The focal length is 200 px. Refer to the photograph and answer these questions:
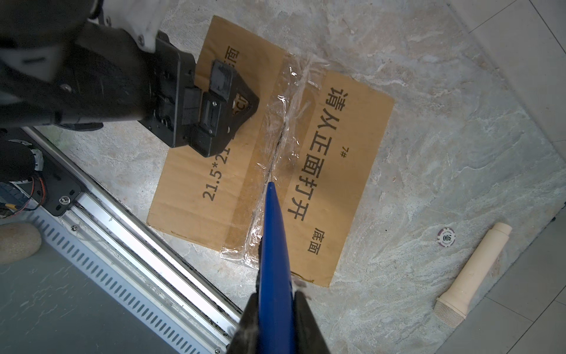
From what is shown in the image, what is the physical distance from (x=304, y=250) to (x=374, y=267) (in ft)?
0.95

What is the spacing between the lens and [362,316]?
1.415 feet

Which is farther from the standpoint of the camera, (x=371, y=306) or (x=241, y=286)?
(x=371, y=306)

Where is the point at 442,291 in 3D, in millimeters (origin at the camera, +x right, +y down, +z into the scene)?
(381, 210, 443)

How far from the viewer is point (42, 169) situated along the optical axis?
346 millimetres

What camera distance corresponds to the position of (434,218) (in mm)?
429

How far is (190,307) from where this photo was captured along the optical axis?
39.9cm

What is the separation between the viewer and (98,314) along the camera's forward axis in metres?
0.38

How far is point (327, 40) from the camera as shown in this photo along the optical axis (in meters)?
0.39

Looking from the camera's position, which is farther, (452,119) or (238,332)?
(452,119)

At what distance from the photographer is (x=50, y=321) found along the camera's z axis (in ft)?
1.22

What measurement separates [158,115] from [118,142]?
29.1cm

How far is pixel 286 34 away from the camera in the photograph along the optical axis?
379 millimetres

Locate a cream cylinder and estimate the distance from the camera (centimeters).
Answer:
(472, 273), 41.3 centimeters

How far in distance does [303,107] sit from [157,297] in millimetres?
419

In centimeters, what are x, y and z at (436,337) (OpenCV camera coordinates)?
(37.5, 31.1, 44.9)

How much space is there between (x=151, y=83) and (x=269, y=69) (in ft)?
0.38

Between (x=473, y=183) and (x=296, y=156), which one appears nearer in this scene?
(x=296, y=156)

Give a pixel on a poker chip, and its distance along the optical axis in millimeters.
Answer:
(447,237), 432 millimeters

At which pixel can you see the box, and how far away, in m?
(337, 138), 0.216 m
